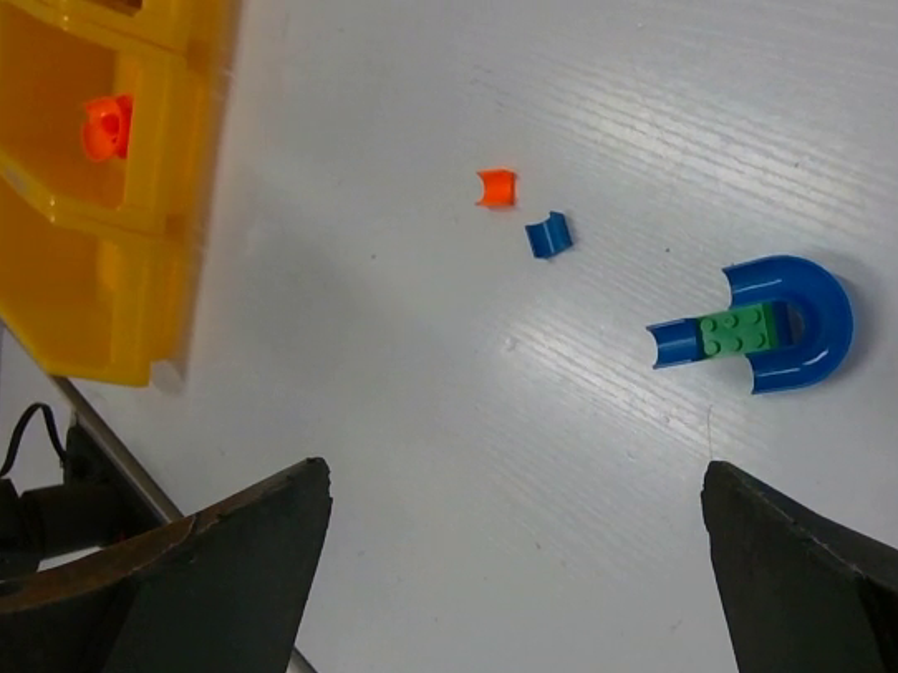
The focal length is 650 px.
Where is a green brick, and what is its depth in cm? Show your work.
Pixel: (746, 330)
Opposite edges: (702, 338), (774, 325)
Size in pixels = √((774 - 702)² + (338 - 325)²) = 73 px
Actual size ≈ 2.4 cm
Depth = focal length × actual size / size in pixels = 650 × 2.4 / 73 = 21.4 cm
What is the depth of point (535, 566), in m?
0.321
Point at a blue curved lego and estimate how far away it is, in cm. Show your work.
Pixel: (676, 338)
Opposite edges: (656, 346), (700, 338)
Size in pixels = √((700 - 656)² + (346 - 338)²) = 45 px
Actual size ≈ 1.6 cm
Depth = focal length × actual size / size in pixels = 650 × 1.6 / 45 = 23.1 cm
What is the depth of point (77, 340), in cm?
50.4
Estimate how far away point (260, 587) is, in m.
0.114
